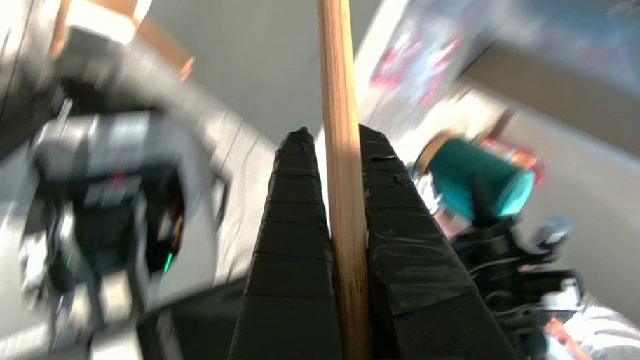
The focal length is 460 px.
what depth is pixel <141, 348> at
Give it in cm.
50.7 cm
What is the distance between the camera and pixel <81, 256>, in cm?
87.2 cm
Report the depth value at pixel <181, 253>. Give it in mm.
1020 mm
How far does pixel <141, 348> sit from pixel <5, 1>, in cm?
68.4 cm
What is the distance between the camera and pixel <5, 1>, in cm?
77.7 cm
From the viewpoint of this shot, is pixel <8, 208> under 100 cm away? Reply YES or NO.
YES
